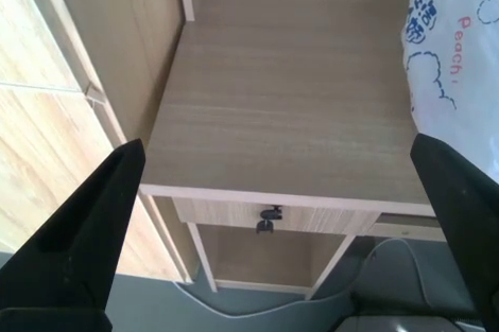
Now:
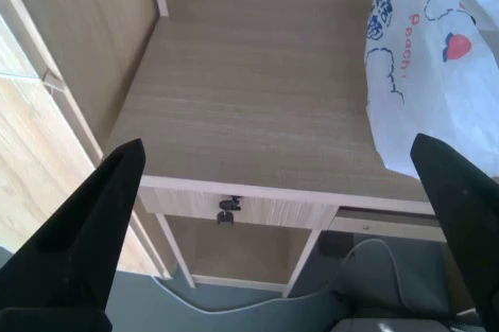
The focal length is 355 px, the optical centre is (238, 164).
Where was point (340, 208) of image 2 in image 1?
[382, 214]
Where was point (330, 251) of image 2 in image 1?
[355, 254]
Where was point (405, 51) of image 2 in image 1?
[454, 55]
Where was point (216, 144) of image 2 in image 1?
[256, 154]
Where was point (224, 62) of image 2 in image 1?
[256, 67]
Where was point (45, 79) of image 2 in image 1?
[87, 92]
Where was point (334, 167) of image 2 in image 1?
[380, 174]
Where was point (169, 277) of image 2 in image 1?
[190, 282]
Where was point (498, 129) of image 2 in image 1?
out of view
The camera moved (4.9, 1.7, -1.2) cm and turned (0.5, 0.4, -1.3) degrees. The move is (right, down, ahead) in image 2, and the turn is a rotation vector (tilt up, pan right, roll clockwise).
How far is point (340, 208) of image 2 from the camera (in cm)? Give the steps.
Same point in image 1: (382, 214)
Lens distortion: small
Corrected for the turn = (382, 214) rotated by (-0.5, -0.4, 1.3) degrees = (378, 220)
Shift in x = 378 - 340 = 38 px
Pixels from centre = 378 - 238 = 140 px
Depth = (focal length * move right - pixels from centre * move ahead) / shift = (355 * 4.9 - 140 * (-1.2)) / 38 = (1739.5 - (-168)) / 38 = 1907.5 / 38 = 50.2 cm
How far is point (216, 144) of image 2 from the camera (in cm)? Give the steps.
Same point in image 1: (256, 154)
Lens distortion: small
Corrected for the turn = (256, 154) rotated by (-0.5, -0.4, 1.3) degrees = (254, 157)
Shift in x = 254 - 216 = 38 px
Pixels from centre = 254 - 238 = 16 px
Depth = (focal length * move right - pixels from centre * move ahead) / shift = (355 * 4.9 - 16 * (-1.2)) / 38 = (1739.5 - (-19.2)) / 38 = 1758.7 / 38 = 46.3 cm
